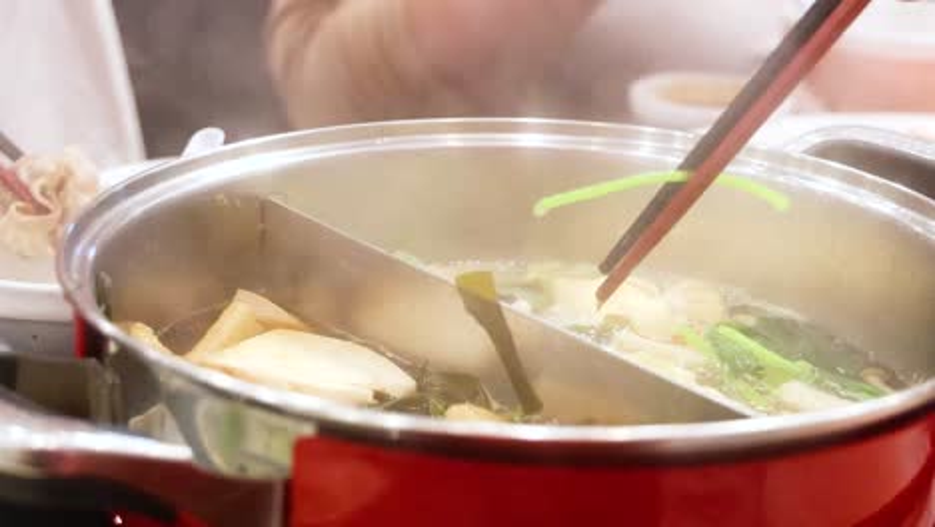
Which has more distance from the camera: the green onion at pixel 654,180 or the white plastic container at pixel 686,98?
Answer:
white plastic container
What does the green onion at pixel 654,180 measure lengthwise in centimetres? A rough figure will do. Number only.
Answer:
9
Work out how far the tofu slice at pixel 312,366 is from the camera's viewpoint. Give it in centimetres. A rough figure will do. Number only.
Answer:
51
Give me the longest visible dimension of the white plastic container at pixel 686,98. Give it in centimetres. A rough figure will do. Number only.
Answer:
8
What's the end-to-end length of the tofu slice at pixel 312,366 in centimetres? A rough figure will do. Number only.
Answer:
7
